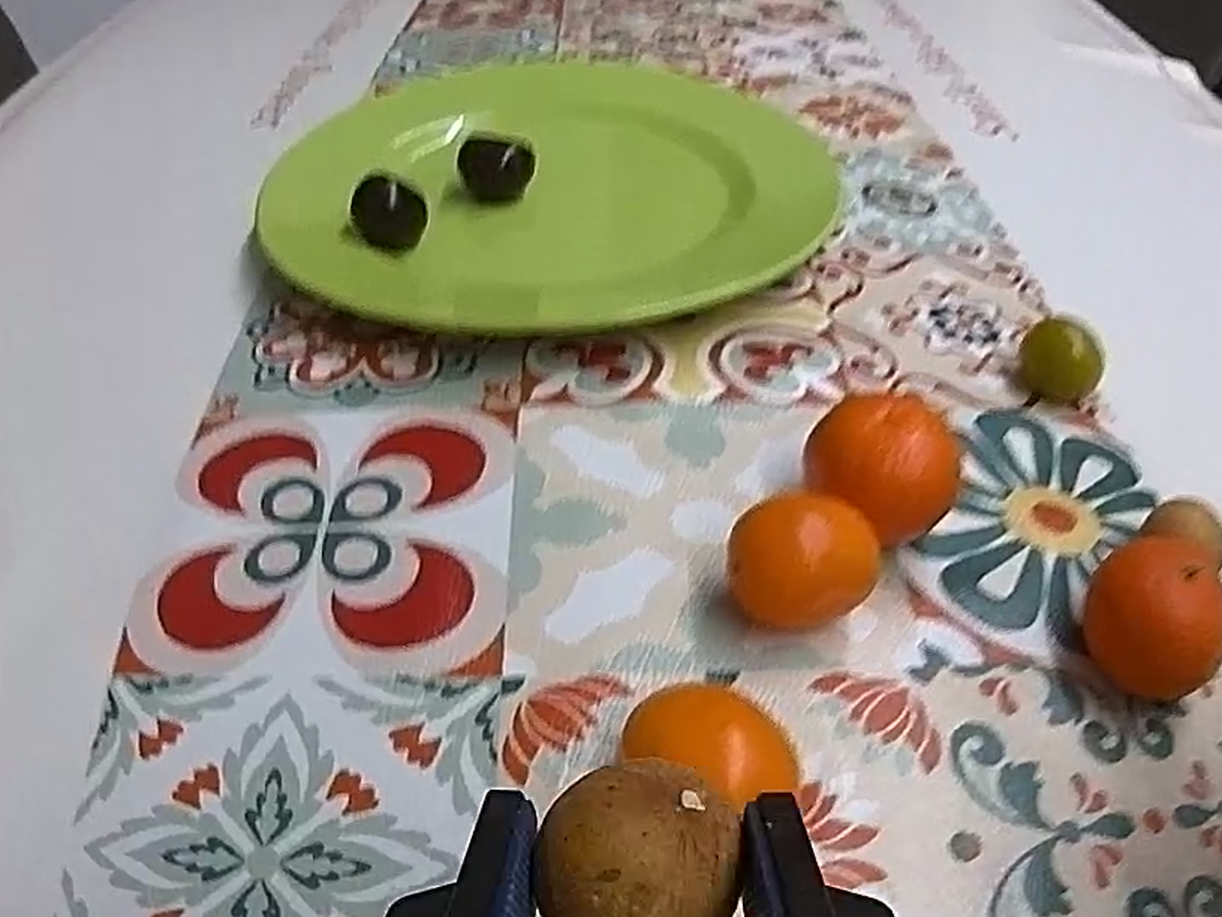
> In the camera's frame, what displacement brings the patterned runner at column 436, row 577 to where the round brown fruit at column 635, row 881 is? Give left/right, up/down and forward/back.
Right 0.049 m / down 0.037 m / back 0.116 m.
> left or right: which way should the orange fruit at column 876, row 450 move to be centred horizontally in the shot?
Left.
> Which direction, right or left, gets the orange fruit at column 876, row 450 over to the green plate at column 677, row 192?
Left.
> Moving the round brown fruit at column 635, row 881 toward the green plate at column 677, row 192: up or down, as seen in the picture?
Up.
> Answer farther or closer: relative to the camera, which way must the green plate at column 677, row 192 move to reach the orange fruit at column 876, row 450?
Closer.
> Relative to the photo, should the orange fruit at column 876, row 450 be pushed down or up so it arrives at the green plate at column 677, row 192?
Up.
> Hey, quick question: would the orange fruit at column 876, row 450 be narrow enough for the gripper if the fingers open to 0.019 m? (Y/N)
N.
